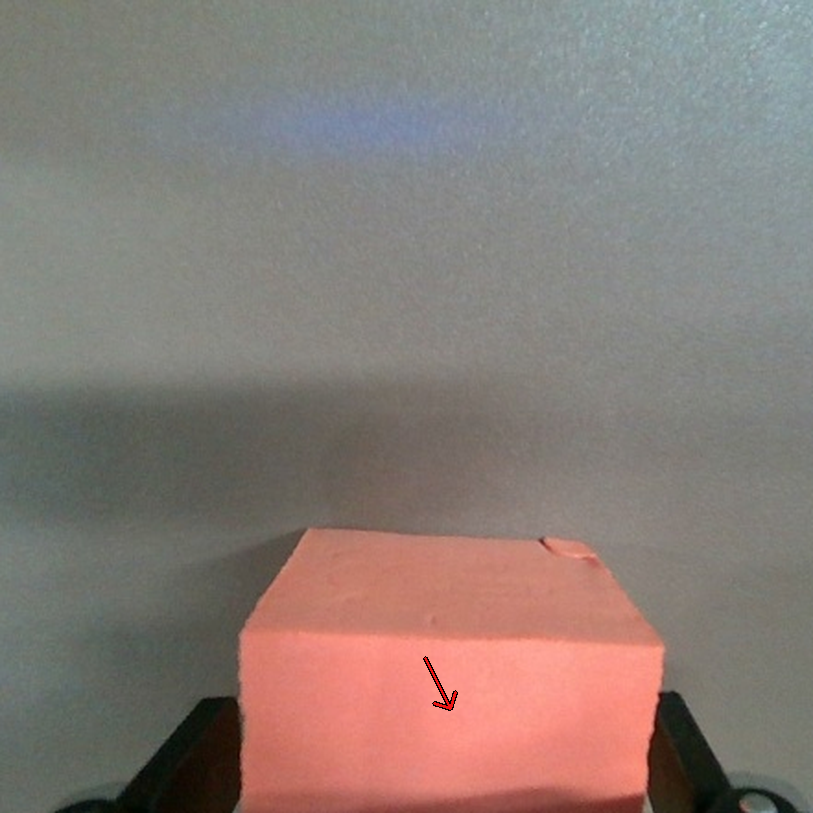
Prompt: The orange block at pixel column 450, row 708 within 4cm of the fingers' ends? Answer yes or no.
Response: No

